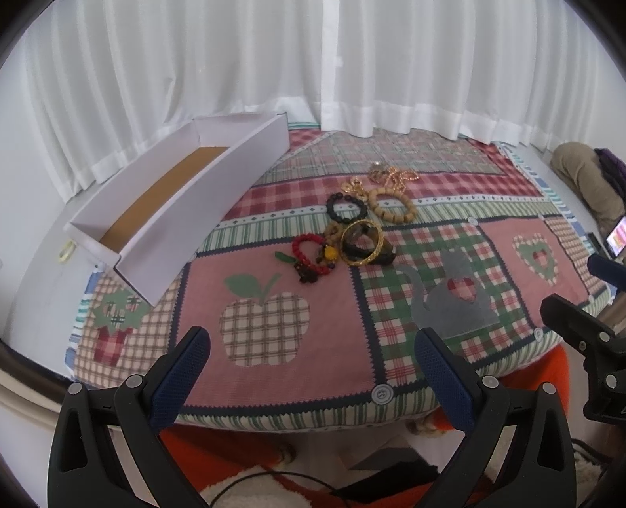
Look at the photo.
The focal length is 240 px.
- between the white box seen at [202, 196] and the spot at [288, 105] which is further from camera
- The spot at [288, 105].
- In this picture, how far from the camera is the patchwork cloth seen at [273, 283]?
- I'd estimate 0.32 m.
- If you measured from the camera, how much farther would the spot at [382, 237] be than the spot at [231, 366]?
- 0.07 m, approximately.
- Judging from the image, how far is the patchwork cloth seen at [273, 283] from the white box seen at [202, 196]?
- My estimate is 0.18 m.
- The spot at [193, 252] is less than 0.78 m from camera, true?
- Yes
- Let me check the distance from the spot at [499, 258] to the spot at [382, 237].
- They're about 0.22 m apart.
